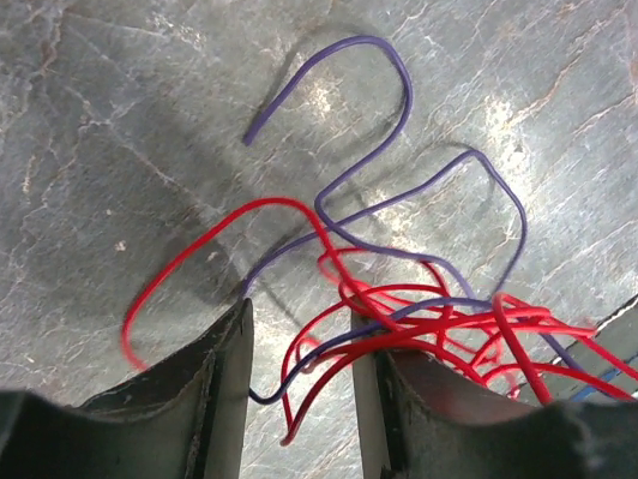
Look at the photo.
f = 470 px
<question>Need depth of the spot at (x=119, y=150) from the camera.</question>
<answer>Looks like 112 millimeters.</answer>
<question>Quick one: depth of the spot at (x=41, y=174)?</question>
<answer>Depth: 108 millimeters.</answer>
<question>Hey, which is nearer the camera, the spot at (x=264, y=209) or the spot at (x=407, y=342)?</question>
<answer>I'd say the spot at (x=407, y=342).</answer>
<question>camera to the spot at (x=220, y=433) distance pls</question>
<answer>It's roughly 89 millimeters from the lens.</answer>
